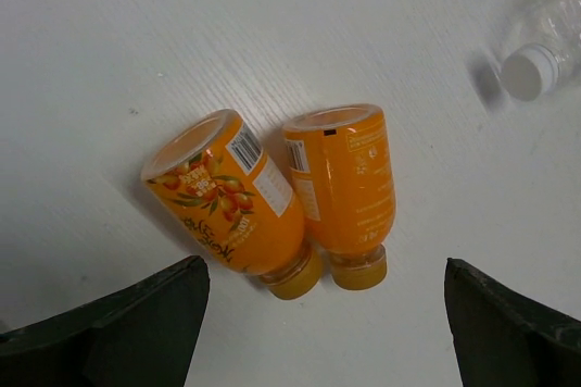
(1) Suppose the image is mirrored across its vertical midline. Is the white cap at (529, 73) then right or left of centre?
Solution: Left.
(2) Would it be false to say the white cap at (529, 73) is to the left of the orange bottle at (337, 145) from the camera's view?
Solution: Yes.
